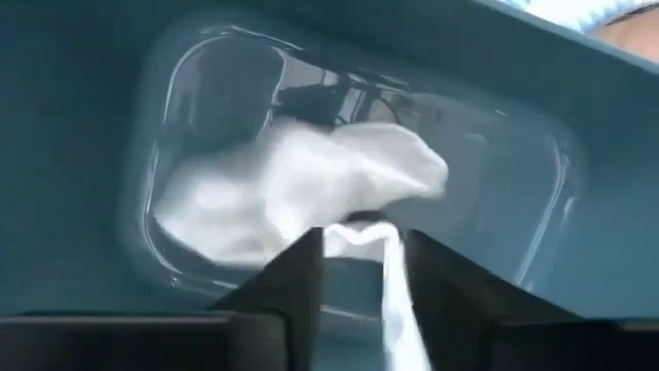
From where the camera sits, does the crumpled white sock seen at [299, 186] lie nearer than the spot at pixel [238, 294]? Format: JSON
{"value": false}
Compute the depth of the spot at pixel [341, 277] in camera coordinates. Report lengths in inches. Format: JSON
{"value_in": 7.9}
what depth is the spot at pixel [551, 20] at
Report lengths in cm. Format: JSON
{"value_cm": 16.5}
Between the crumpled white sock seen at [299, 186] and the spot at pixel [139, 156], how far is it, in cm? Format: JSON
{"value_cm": 8.6}
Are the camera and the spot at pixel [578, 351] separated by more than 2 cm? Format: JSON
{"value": true}
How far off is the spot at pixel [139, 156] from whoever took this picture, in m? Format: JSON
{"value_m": 0.175}
